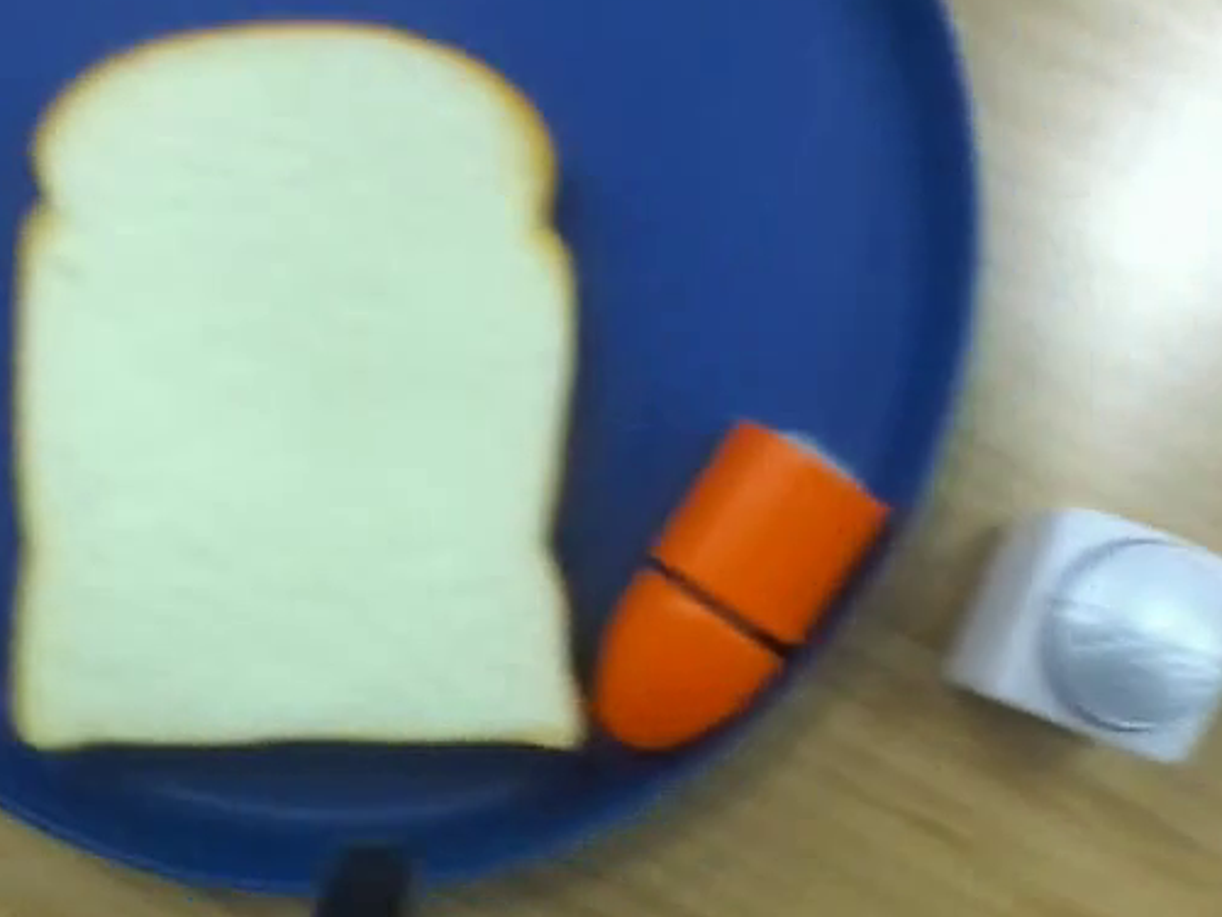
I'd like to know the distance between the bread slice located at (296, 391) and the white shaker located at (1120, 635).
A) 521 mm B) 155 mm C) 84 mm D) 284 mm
B)
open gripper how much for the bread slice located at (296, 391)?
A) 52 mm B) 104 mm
B)
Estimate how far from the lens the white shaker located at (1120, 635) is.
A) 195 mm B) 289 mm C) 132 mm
B)
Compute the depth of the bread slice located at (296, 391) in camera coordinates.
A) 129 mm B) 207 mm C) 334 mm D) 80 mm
C)
